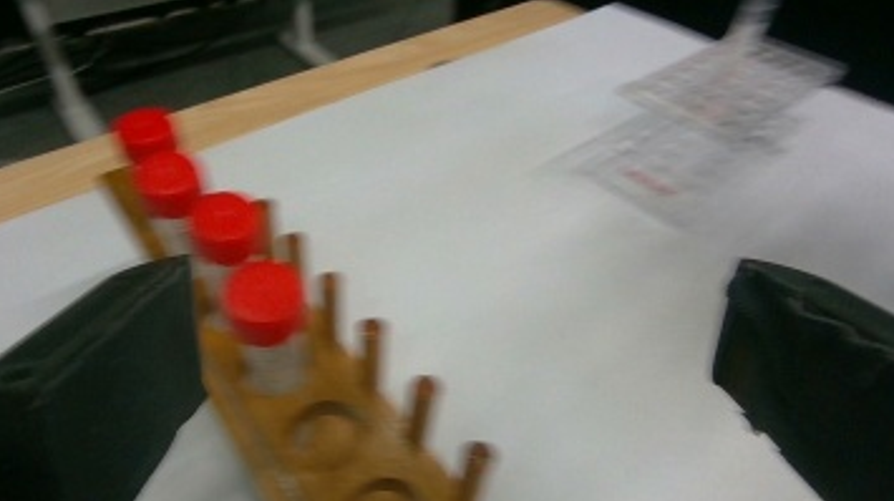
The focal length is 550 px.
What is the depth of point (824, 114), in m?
0.487
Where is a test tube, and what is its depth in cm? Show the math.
Position in the image: (263, 303)
Edge pixels: (233, 328), (304, 325)
Size in pixels = sqrt((304 - 233)^2 + (328 - 325)^2) = 71 px
Actual size ≈ 1.8 cm
Distance = focal length * actual size / size in pixels = 550 * 1.8 / 71 = 13.9 cm
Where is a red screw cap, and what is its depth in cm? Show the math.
Position in the image: (167, 174)
Edge pixels: (145, 198), (194, 173)
Size in pixels = sqrt((194 - 145)^2 + (198 - 173)^2) = 55 px
Actual size ≈ 1.6 cm
Distance = focal length * actual size / size in pixels = 550 * 1.6 / 55 = 16.0 cm
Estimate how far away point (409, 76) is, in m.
0.499
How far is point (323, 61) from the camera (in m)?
1.774
